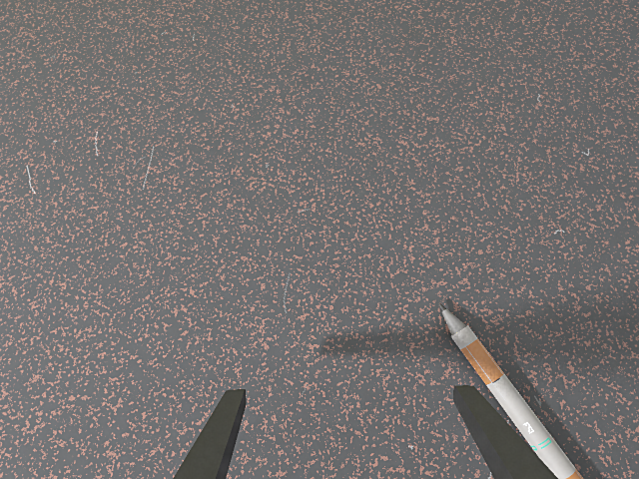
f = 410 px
Question: what move, relative to the hand itself, reaches the pen at pixel (510,399)
Answer: Go 65mm to the right, 11mm down and 13mm forward.

Question: What's the z-distance of pixel (90,172) from the camera?
Answer: Estimated at 219mm.

Question: Sideways distance, fingertips to pixel (536,347)?
Answer: That's 83mm to the right.

Question: Estimate the left/right move needed to align the gripper with pixel (39,313).
Answer: Approximately 143mm to the left.

Question: How far from the camera would you say pixel (39,313) is?
Answer: That's 192mm.

Question: How far must the end effector move forward until its tips are level with pixel (536,347)?
Answer: Roughly 31mm ahead of the tips.

